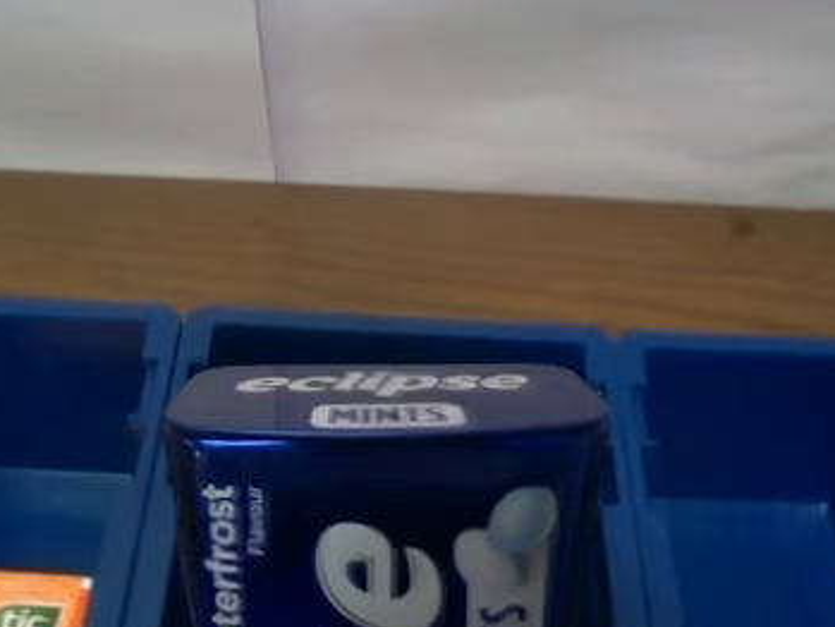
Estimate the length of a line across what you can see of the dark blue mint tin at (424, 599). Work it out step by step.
Actual size: about 3.5 cm
Opposite edges: (192, 599), (575, 599)
Apparent size = 575 - 192 = 383 px
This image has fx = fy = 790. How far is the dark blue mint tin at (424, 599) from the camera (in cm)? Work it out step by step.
Depth = focal length * actual size / apparent size = 790 * 3.5 / 383 = 7.2 cm
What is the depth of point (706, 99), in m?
0.28
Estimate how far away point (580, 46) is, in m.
0.26
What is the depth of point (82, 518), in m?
0.24
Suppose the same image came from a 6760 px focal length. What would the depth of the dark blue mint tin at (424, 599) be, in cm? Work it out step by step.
Depth = focal length * actual size / apparent size = 6760 * 3.5 / 383 = 61.8 cm
